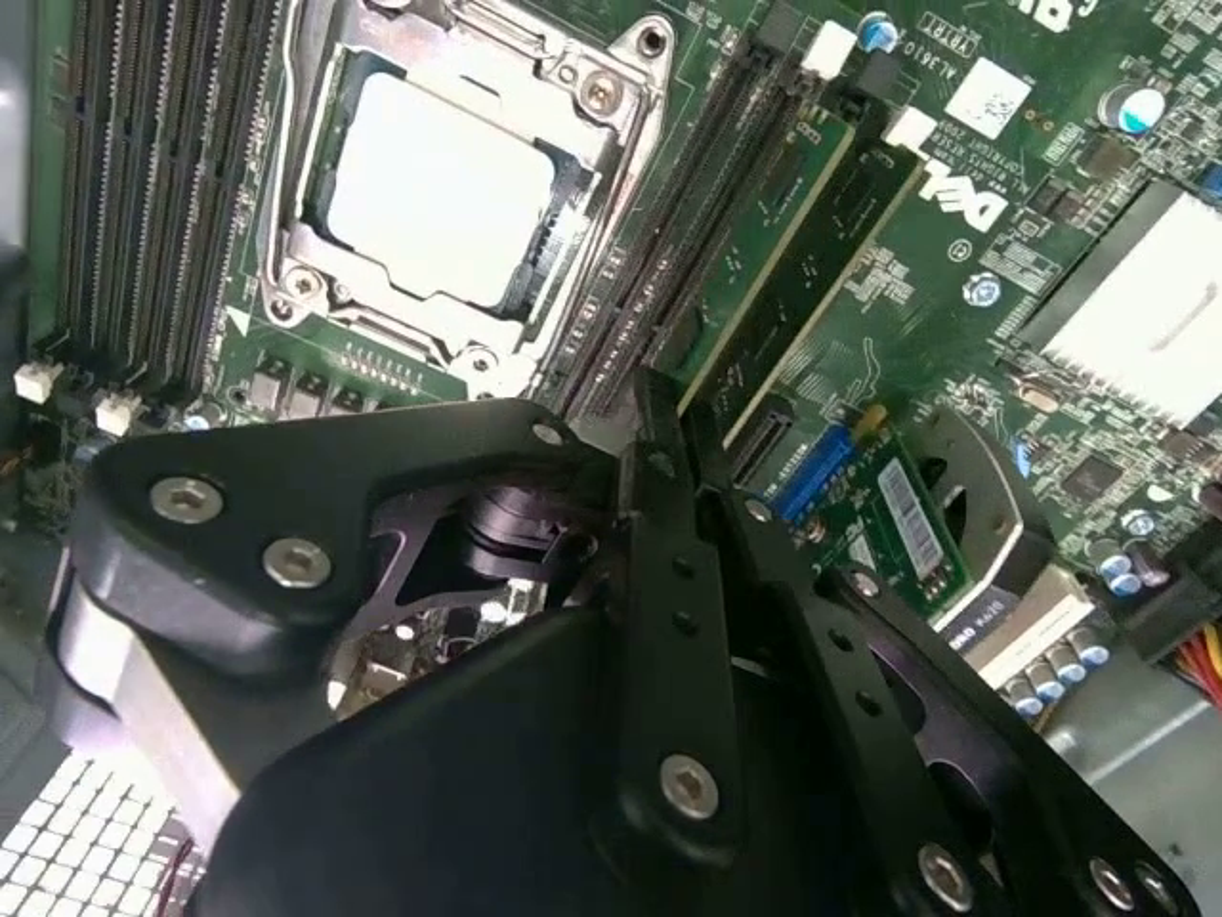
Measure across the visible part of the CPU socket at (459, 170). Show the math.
Real size ≈ 7.0 cm
Opposite edges: (308, 120), (618, 224)
Apparent size = sqrt((618 - 308)^2 + (224 - 120)^2) = 327 px
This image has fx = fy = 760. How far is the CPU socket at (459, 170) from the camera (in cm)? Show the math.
Depth = focal length * real size / apparent size = 760 * 7.0 / 327 = 16.3 cm
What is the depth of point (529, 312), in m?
0.182
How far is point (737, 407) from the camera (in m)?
0.165
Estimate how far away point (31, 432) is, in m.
0.216
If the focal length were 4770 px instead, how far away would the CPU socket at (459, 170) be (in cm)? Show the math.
Depth = focal length * real size / apparent size = 4770 * 7.0 / 327 = 102.1 cm
